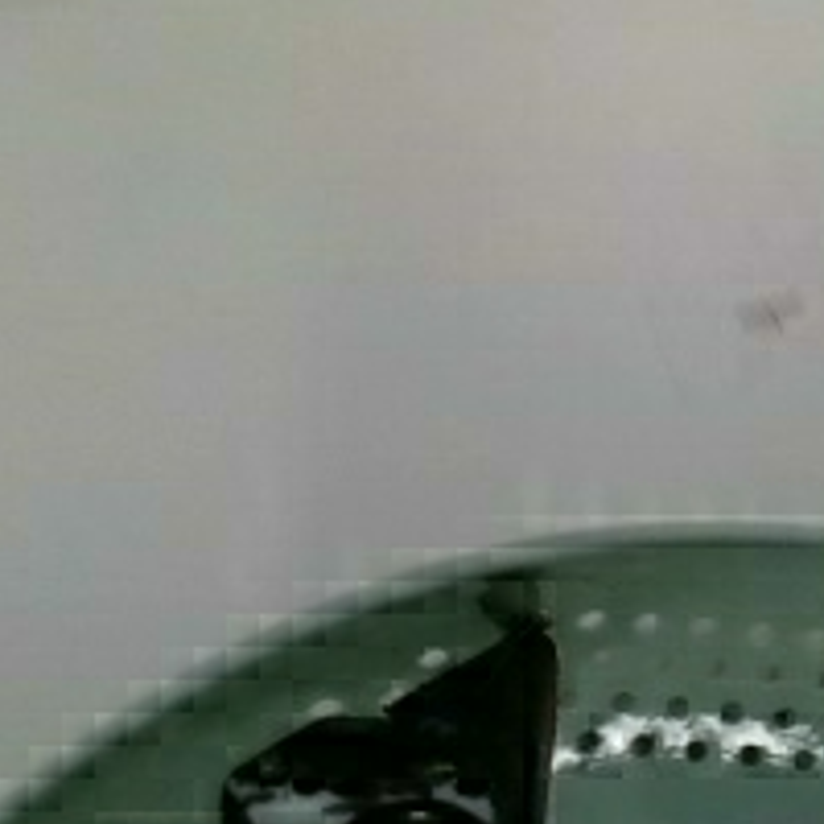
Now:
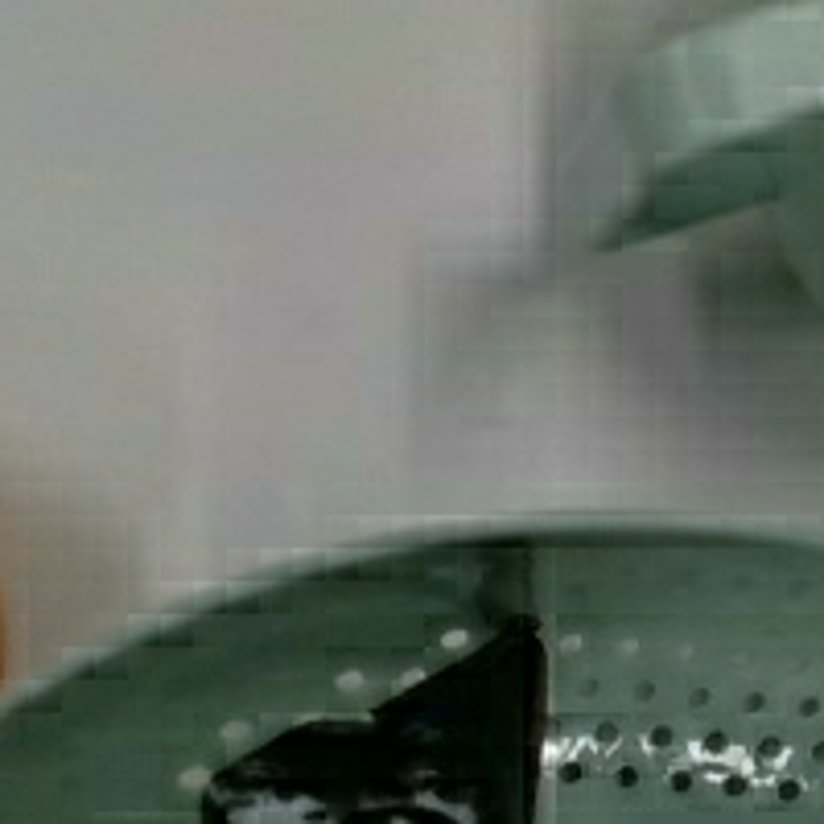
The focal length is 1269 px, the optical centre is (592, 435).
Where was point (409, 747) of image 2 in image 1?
on the gripper
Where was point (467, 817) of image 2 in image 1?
on the gripper
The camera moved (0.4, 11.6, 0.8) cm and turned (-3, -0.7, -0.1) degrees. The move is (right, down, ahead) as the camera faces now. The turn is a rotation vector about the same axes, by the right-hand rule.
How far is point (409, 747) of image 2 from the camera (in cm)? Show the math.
Match in image 1: it moves with the camera, so can't triangulate
Estimated depth ≈ 12.0 cm
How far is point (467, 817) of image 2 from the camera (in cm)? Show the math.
Match in image 1: it moves with the camera, so can't triangulate
Estimated depth ≈ 10.9 cm
